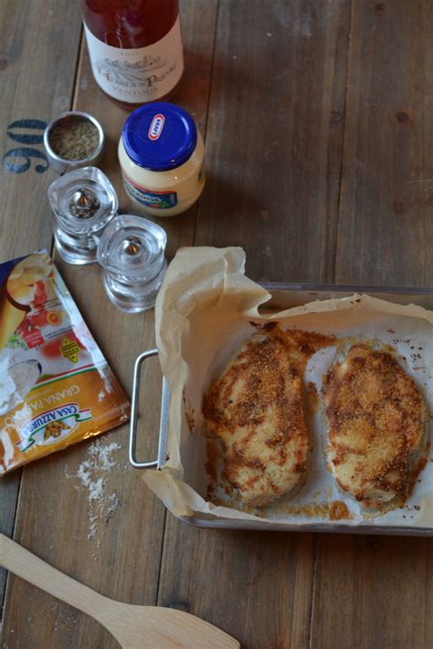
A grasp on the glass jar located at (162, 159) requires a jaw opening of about 6.6 cm.
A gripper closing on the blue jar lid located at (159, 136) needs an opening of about 5.8 cm.
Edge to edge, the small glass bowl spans 5.6 cm.
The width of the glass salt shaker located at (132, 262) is 5.5 cm.
